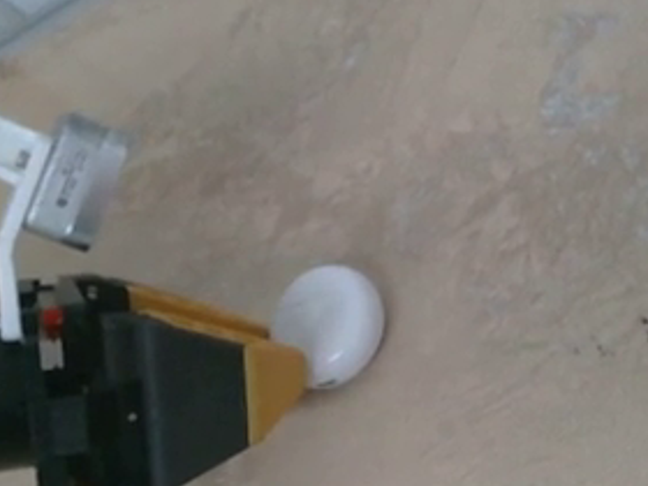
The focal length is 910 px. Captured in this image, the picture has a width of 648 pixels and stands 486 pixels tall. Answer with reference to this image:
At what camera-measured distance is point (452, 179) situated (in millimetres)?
371

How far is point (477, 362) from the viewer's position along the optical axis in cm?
32.6

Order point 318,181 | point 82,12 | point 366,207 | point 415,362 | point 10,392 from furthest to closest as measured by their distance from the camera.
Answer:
point 82,12 → point 318,181 → point 366,207 → point 415,362 → point 10,392

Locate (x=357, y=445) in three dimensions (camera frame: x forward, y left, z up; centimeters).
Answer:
(34.2, -1.3, -7.7)

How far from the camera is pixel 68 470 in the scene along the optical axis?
0.288m

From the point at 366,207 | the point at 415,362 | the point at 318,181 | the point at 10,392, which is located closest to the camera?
the point at 10,392

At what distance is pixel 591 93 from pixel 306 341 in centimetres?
14.4

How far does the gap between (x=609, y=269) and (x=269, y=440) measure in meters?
0.151

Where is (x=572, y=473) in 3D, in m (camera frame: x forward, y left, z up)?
(0.288, -0.079, -0.074)

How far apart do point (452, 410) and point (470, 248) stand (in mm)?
64

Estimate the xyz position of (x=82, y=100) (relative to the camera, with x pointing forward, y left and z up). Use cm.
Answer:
(58.0, 15.3, 8.9)

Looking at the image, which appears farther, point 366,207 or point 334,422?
point 366,207

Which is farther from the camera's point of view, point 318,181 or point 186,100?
point 186,100

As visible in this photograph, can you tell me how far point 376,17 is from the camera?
44.3cm

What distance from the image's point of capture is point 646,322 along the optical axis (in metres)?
0.295

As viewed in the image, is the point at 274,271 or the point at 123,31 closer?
the point at 274,271

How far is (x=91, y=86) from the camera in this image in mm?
579

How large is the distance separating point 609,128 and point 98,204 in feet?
0.607

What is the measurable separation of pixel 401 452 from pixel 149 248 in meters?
0.200

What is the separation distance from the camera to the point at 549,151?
1.143ft

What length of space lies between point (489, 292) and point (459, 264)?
0.019 m

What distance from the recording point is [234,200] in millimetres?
447

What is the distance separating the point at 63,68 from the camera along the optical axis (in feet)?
2.014
